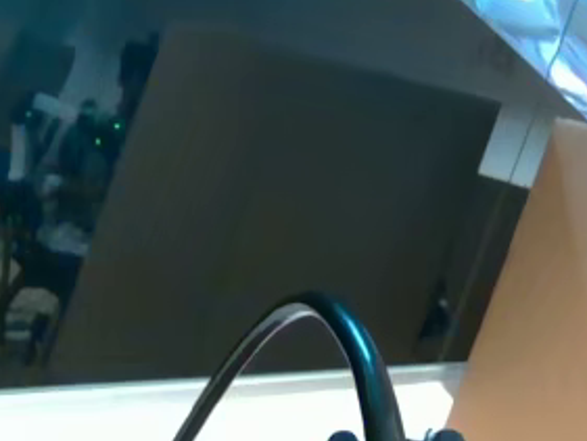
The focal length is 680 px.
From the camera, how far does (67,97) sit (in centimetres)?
46.3

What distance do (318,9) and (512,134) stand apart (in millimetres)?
440

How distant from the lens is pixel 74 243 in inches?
19.60

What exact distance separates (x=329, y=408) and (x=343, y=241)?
0.611 ft

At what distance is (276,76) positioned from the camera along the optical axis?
58.4 centimetres

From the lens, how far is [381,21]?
65.8 centimetres

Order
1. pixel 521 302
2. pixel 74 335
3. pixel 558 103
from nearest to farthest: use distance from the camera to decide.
pixel 74 335 < pixel 521 302 < pixel 558 103

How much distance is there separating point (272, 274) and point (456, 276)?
0.366 metres

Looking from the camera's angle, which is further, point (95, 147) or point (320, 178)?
point (320, 178)

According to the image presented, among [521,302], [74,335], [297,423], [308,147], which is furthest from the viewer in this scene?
[521,302]

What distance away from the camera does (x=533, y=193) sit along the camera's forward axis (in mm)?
883

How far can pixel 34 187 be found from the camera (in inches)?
18.32

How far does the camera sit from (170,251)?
1.833 ft

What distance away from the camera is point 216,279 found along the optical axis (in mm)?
602

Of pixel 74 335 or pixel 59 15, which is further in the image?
pixel 74 335

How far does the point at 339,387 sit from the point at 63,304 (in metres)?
0.364

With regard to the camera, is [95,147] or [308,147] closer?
[95,147]

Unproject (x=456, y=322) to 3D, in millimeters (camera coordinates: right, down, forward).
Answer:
(235, 147, 951)

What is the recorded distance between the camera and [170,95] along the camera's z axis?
1.693ft

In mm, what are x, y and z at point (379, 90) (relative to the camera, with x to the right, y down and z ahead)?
(88, -131, 686)

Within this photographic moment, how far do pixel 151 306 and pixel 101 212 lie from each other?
0.096 m

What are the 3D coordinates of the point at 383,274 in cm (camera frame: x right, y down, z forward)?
(10.7, 6.4, 79.0)

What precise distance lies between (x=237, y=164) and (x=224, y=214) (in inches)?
1.72
